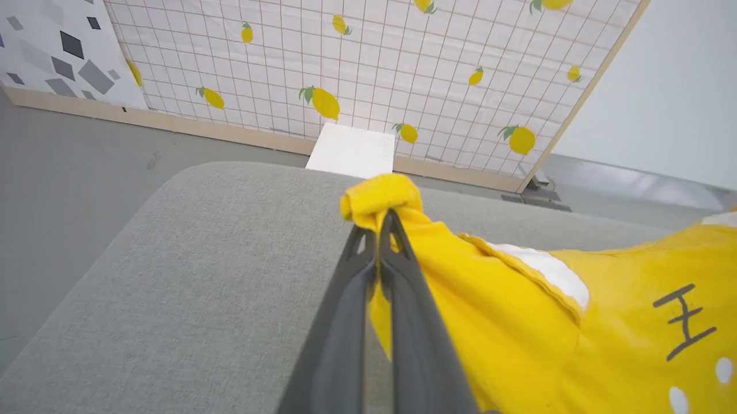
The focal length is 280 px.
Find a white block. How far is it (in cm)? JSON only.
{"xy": [354, 151], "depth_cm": 80.0}
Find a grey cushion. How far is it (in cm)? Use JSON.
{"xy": [173, 334], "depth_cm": 23.0}
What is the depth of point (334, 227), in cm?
32.2
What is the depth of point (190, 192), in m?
0.352
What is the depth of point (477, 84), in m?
0.750
